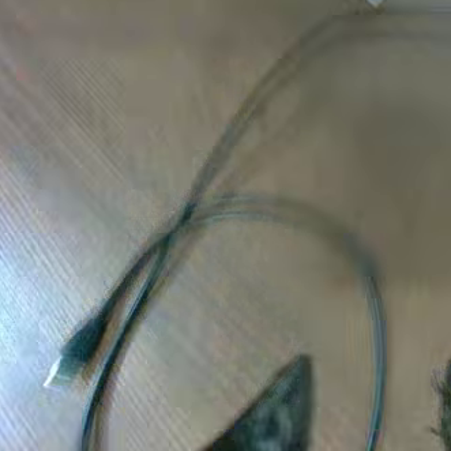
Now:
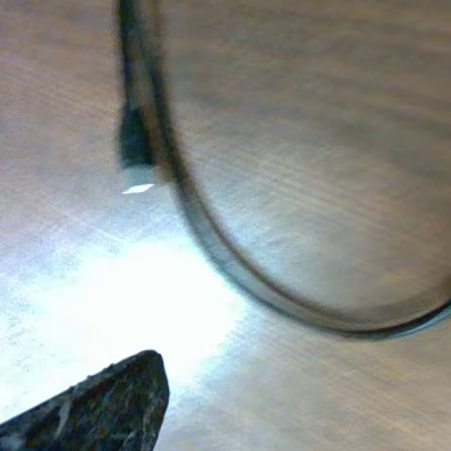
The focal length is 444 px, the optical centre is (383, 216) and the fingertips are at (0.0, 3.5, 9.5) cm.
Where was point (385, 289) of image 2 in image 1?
out of view
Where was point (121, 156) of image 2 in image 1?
[70, 345]
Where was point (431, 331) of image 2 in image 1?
out of view
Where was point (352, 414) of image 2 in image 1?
out of view
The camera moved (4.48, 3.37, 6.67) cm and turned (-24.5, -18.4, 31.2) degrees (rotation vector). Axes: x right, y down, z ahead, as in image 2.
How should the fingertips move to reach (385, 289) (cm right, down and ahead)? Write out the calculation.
In image 1: out of view, so can't triangulate
Depth by eye: about 13.1 cm
Right of the camera = (x - centre x) * depth / focal length = (385 - 383) * 13.1 / 444 = 0.1 cm
Down from the camera = (y - centre y) * depth / focal length = (289 - 216) * 13.1 / 444 = 2.2 cm
From the fingertips = (right, down, depth) - fingertips = (0.1, 2.2, 13.1) - (0.0, 3.5, 9.5) = (0.1, -1.3, 3.6) cm
Between the fingers? no
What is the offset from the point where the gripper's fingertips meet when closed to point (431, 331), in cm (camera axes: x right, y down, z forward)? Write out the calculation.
In image 1: out of view, so can't triangulate
Depth by eye: about 12.7 cm
Right of the camera = (x - centre x) * depth / focal length = (431 - 383) * 12.7 / 444 = 1.4 cm
Down from the camera = (y - centre y) * depth / focal length = (331 - 216) * 12.7 / 444 = 3.3 cm
From the fingertips = (right, down, depth) - fingertips = (1.4, 3.3, 12.7) - (0.0, 3.5, 9.5) = (1.4, -0.2, 3.2) cm
Between the fingers? no
